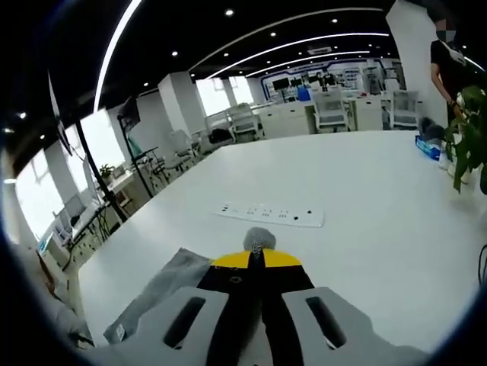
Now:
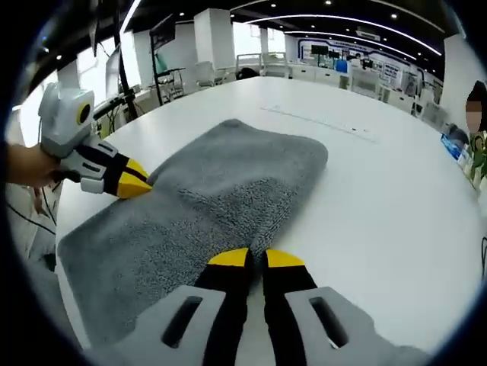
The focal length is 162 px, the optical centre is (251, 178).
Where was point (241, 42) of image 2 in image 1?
[208, 99]
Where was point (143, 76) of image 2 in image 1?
[125, 155]
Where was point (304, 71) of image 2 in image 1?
[270, 114]
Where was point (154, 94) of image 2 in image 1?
[137, 177]
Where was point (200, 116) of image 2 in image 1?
[165, 231]
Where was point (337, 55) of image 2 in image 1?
[299, 81]
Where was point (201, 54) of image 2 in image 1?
[173, 122]
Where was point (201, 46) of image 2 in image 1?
[171, 113]
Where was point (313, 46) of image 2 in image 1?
[274, 83]
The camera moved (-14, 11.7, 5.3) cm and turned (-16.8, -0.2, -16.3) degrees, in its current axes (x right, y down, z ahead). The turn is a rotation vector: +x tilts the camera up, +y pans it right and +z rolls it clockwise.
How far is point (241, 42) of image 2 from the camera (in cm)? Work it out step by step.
Match in image 1: (208, 99)
Lens distortion: too large to triangulate
Depth by eye ≈ 395.6 cm
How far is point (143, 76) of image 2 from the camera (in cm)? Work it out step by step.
Match in image 1: (125, 155)
Lens distortion: too large to triangulate
Depth by eye ≈ 312.5 cm
